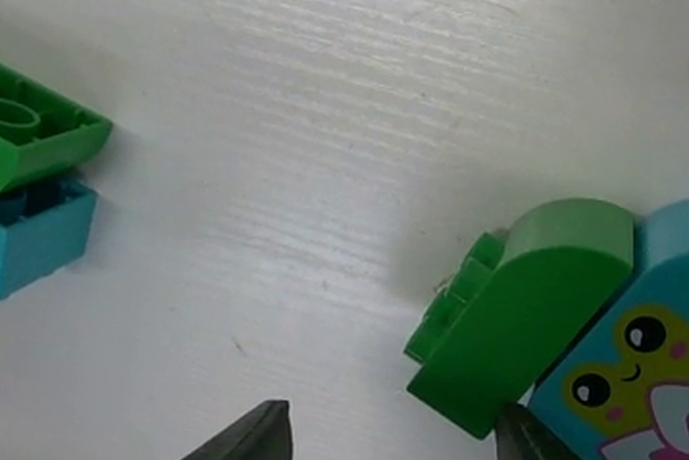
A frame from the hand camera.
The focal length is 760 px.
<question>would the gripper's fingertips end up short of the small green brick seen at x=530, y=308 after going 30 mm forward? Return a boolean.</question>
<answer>false</answer>
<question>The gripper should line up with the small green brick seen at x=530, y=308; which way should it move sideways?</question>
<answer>right</answer>
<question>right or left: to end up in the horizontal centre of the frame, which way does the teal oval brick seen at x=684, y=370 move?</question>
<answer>left</answer>
